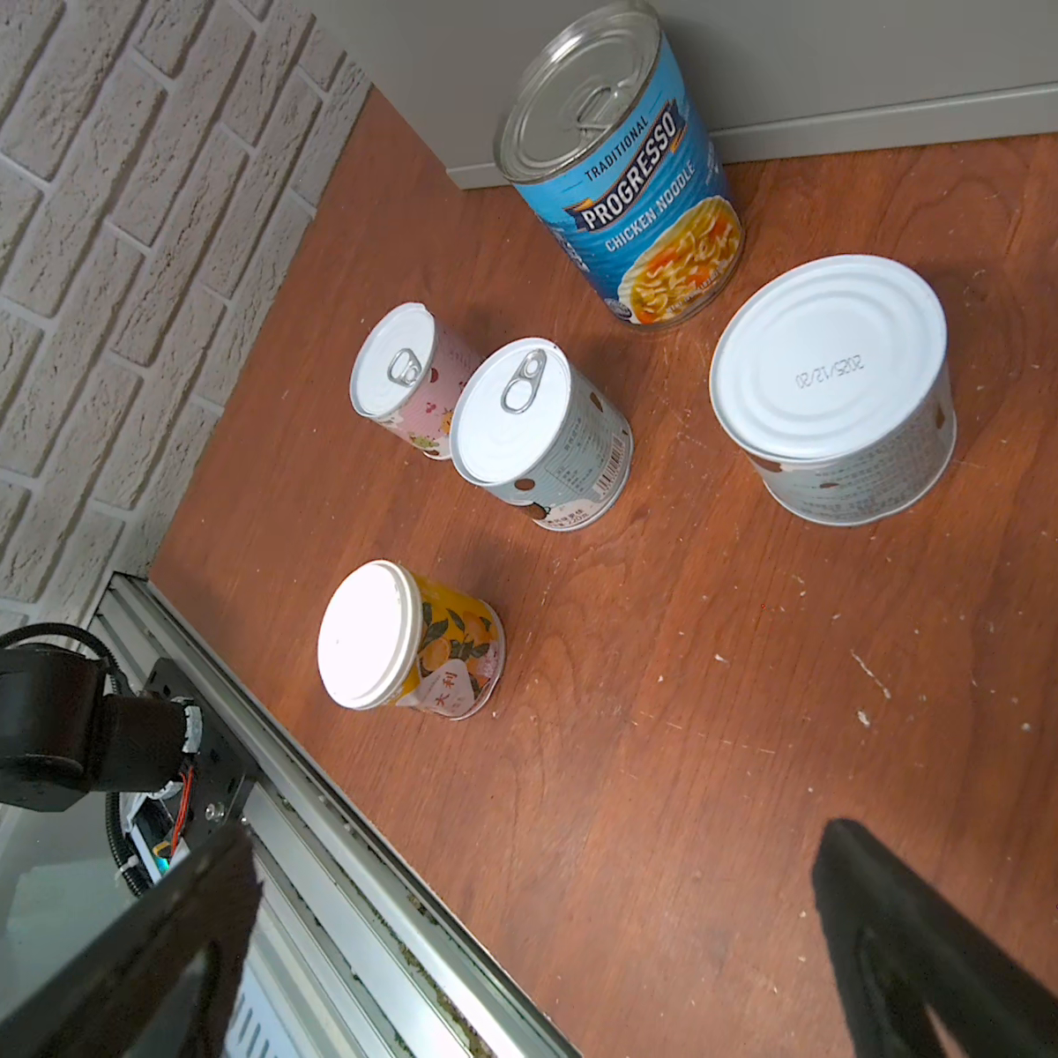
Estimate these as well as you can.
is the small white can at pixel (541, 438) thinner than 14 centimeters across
yep

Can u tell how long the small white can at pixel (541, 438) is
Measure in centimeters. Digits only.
9.6

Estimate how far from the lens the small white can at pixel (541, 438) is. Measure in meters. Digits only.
0.273

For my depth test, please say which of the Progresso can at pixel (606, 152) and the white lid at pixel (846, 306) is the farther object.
Progresso can

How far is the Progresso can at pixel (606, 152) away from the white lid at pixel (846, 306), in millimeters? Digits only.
112

